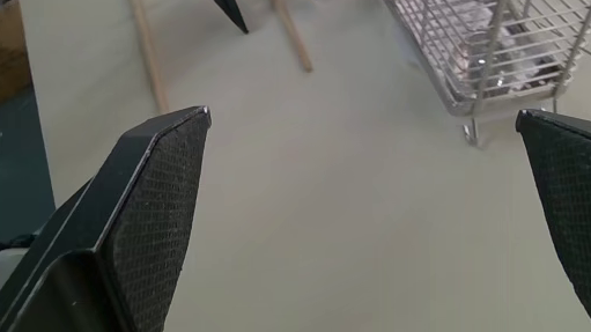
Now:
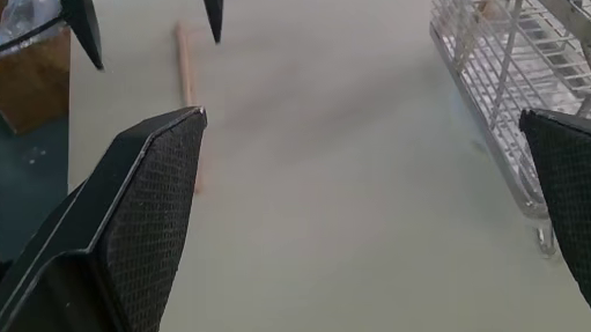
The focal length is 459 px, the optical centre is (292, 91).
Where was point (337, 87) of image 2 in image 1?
[285, 27]
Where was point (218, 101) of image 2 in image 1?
[175, 50]
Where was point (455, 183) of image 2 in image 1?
[393, 97]
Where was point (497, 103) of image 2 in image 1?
[424, 24]
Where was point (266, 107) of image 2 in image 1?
[222, 51]
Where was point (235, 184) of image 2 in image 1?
hidden
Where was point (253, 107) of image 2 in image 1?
[210, 52]
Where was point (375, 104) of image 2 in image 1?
[321, 38]
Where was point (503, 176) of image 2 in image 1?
[434, 86]
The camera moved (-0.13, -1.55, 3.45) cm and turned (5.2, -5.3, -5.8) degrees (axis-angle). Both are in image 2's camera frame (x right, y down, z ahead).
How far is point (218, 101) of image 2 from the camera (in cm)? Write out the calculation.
Match in image 1: (175, 50)
Lens distortion: small
With the camera's turn undone = (175, 50) rotated by (-5.2, 5.3, 5.8) degrees = (222, 83)
Parallax in y = 83 − 101 = -18 px
Pixels from centre = 83 − 91 = -8 px
Depth = (focal length × move down − pixels from centre × move ahead) / parallax = (459 × (-1.55) − (-8) × 3.45) / (-18) = (-711.45 − (-27.6)) / (-18) = -683.85 / (-18) = 38.0 cm
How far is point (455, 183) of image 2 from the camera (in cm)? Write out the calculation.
Match in image 1: (393, 97)
Lens distortion: small
With the camera's turn undone = (393, 97) rotated by (-5.2, 5.3, 5.8) degrees = (436, 152)
Parallax in y = 152 − 183 = -31 px
Pixels from centre = 152 − 91 = 61 px
Depth = (focal length × move down − pixels from centre × move ahead) / parallax = (459 × (-1.55) − 61 × 3.45) / (-31) = (-711.45 − 210.45) / (-31) = -921.9 / (-31) = 29.7 cm
